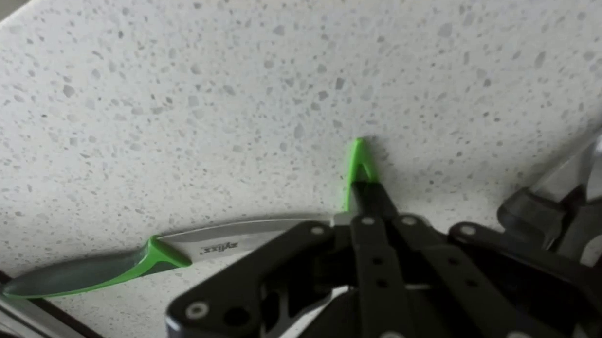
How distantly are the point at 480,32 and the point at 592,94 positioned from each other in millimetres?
57

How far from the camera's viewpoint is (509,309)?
77mm

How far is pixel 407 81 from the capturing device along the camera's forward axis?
143 millimetres

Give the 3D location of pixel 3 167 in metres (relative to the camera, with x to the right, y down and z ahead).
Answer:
(-0.144, -0.001, 0.173)

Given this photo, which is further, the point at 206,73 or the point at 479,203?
the point at 479,203

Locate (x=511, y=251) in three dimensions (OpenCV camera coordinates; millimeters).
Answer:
(64, 25, 108)

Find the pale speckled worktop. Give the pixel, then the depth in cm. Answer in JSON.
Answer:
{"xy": [180, 114], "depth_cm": 15.4}

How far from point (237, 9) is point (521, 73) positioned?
111 millimetres

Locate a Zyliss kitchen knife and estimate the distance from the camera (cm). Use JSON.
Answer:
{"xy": [200, 243], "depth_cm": 20.0}

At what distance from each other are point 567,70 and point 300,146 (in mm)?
110

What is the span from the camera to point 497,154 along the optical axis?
0.162m

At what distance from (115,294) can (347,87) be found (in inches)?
7.87

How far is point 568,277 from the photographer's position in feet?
0.318

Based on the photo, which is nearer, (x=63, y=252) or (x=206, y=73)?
(x=206, y=73)

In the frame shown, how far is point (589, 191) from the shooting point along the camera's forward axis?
0.518ft

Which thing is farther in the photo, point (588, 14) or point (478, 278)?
point (588, 14)

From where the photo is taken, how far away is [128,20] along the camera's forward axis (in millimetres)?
132

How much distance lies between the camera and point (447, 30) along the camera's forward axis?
0.131m

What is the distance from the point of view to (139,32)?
13.4 cm
